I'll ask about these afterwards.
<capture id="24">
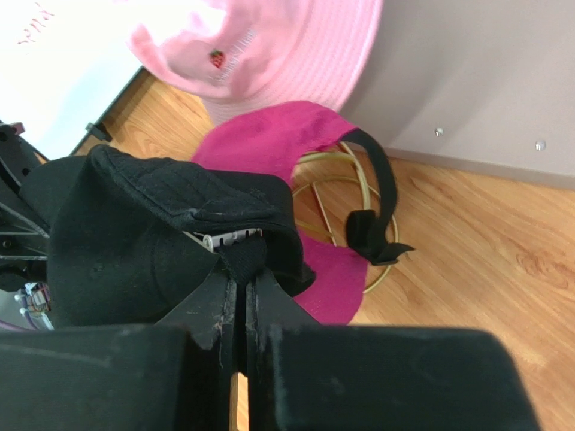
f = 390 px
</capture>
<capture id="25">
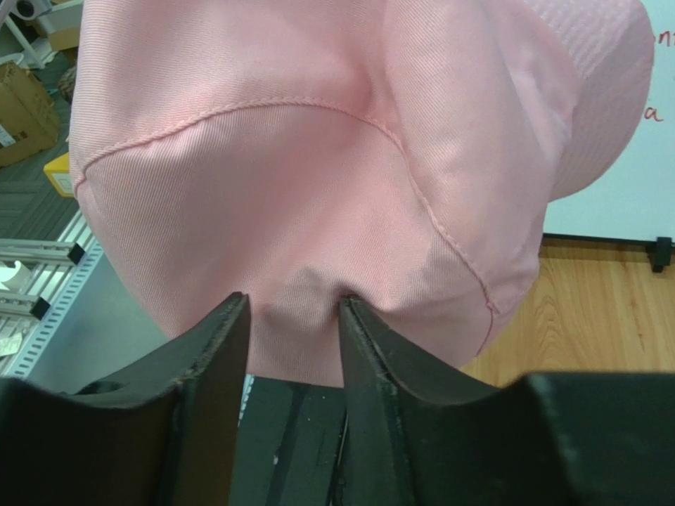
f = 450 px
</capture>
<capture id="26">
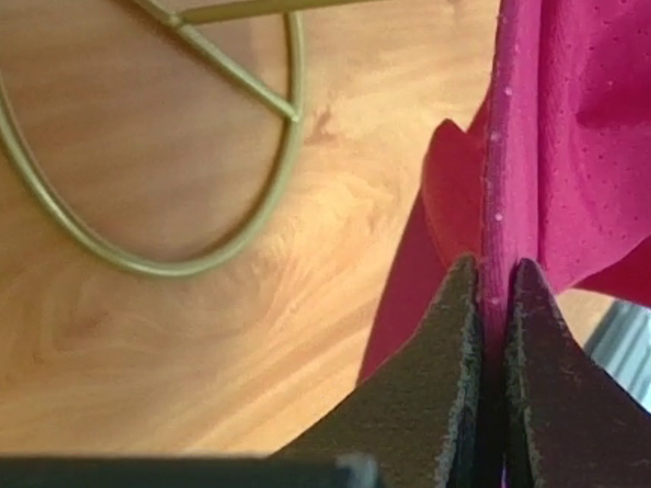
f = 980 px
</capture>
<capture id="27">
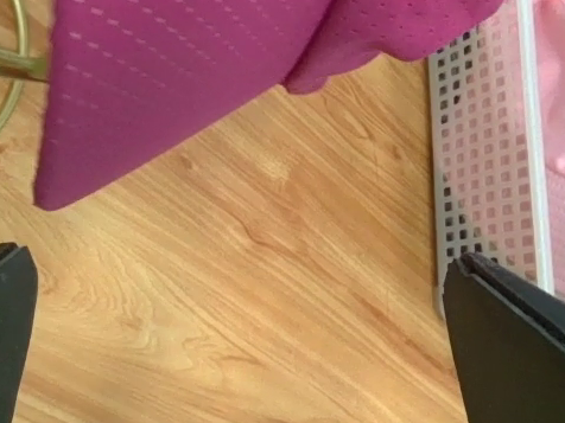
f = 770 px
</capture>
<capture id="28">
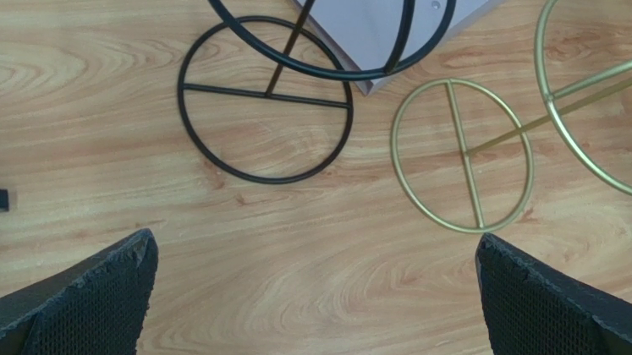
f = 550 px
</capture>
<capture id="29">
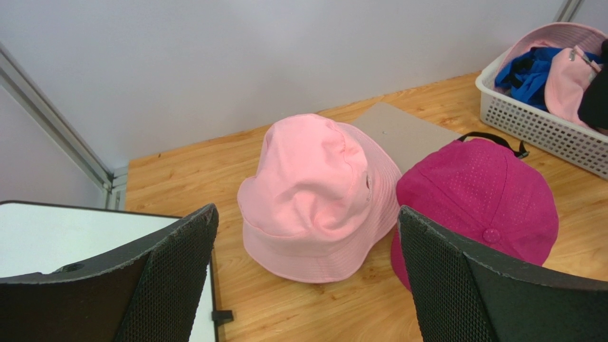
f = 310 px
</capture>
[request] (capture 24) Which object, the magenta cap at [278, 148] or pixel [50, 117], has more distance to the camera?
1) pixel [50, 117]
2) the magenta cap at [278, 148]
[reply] 1) pixel [50, 117]
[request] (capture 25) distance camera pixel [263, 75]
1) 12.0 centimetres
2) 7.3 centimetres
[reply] 1) 12.0 centimetres
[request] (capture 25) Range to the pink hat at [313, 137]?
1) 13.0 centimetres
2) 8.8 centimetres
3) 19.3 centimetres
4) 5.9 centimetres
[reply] 1) 13.0 centimetres
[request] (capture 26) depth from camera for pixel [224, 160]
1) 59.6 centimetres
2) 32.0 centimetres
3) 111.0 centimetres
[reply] 2) 32.0 centimetres
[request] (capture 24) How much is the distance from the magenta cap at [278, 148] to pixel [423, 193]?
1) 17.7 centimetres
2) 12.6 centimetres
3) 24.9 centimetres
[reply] 3) 24.9 centimetres
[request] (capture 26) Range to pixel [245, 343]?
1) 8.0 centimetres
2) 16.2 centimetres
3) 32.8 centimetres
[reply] 3) 32.8 centimetres
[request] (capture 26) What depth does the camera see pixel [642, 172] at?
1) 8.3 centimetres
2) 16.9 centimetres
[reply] 2) 16.9 centimetres
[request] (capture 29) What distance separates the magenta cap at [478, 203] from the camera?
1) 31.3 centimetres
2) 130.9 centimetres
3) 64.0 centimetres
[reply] 1) 31.3 centimetres
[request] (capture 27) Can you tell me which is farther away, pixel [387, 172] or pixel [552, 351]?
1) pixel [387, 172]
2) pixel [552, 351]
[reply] 1) pixel [387, 172]
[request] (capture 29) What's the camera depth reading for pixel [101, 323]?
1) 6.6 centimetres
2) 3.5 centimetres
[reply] 1) 6.6 centimetres
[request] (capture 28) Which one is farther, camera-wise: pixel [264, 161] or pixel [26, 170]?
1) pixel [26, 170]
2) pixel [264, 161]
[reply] 2) pixel [264, 161]
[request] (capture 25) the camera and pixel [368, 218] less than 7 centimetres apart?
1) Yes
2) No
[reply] 2) No
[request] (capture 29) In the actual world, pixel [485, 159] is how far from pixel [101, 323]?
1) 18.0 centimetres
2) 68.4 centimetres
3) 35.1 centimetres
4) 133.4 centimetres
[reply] 3) 35.1 centimetres
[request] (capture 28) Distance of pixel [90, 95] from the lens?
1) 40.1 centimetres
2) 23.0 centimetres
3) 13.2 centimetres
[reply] 1) 40.1 centimetres
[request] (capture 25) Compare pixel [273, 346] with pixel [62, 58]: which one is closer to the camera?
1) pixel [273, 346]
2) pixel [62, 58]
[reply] 1) pixel [273, 346]
